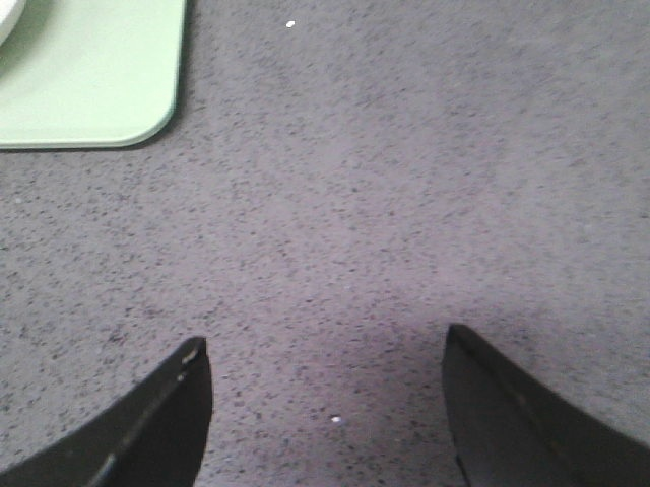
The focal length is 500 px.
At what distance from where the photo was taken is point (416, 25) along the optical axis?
36.0 centimetres

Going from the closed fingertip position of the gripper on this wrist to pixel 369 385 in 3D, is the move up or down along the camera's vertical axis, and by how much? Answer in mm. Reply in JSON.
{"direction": "down", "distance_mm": 46}

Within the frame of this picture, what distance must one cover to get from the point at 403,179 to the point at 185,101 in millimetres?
152

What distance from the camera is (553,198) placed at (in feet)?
0.984

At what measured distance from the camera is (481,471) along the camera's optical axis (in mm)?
93

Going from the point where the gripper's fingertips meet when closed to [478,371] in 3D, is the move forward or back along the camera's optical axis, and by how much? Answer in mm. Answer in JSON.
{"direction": "back", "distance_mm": 26}

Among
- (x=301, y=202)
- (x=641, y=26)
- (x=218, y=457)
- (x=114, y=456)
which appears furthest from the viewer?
(x=641, y=26)

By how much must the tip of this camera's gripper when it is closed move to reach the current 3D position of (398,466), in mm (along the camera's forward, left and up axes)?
(123, -33, -79)

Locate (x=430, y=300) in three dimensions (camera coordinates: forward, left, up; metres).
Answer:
(0.274, -0.059, -0.038)

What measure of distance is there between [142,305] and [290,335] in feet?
0.272

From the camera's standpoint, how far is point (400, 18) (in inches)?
14.28

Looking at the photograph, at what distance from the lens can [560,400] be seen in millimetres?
80

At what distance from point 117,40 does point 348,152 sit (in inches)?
7.28

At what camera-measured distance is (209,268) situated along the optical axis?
28.2 centimetres

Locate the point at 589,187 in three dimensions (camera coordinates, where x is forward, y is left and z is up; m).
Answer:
(0.303, -0.161, 0.027)

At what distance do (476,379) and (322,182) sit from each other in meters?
0.223

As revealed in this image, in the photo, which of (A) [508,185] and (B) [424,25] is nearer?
(A) [508,185]

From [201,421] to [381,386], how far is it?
0.167 metres

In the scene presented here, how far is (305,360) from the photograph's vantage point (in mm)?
260

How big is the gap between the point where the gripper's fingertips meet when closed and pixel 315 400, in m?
0.146

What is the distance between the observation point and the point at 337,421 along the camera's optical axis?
248 mm

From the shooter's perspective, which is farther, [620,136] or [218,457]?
[620,136]

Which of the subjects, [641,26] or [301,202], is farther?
[641,26]

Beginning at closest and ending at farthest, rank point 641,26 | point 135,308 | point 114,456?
point 114,456
point 135,308
point 641,26

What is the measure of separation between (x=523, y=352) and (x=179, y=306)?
18.4cm

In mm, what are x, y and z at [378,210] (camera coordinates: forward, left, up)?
(297, -34, 13)

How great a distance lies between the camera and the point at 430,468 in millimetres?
239
